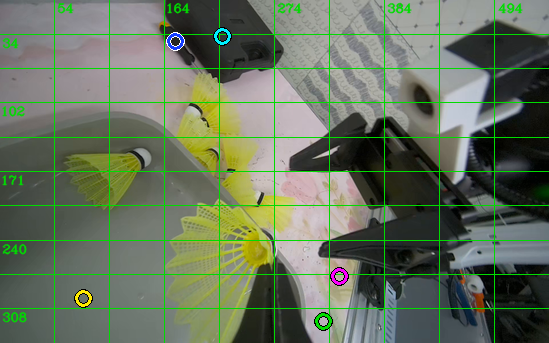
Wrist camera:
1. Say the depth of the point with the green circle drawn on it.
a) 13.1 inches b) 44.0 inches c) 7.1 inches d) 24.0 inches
a) 13.1 inches
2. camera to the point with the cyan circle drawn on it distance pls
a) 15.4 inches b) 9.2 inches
a) 15.4 inches
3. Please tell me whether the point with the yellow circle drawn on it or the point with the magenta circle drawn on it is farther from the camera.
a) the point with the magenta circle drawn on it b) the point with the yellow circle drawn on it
a) the point with the magenta circle drawn on it
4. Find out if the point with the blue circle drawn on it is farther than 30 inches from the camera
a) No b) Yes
a) No
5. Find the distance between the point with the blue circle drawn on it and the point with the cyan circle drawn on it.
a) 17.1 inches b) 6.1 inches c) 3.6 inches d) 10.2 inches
c) 3.6 inches
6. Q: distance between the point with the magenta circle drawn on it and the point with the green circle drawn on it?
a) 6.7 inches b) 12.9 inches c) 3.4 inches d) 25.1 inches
c) 3.4 inches
